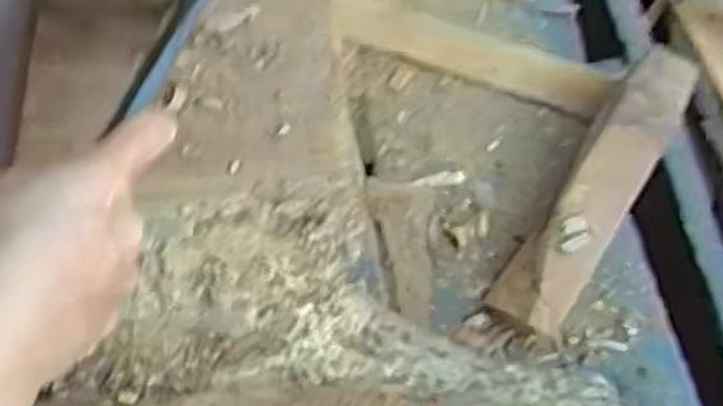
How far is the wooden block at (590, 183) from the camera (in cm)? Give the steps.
Opposite edges: (671, 53), (514, 334)
Physical size ≈ 22.5 cm
Apparent size = √((671 - 514)² + (334 - 53)²) = 322 px
Focal length ≈ 830 px
Distance = focal length · physical size / apparent size = 830 · 22.5 / 322 = 58.0 cm
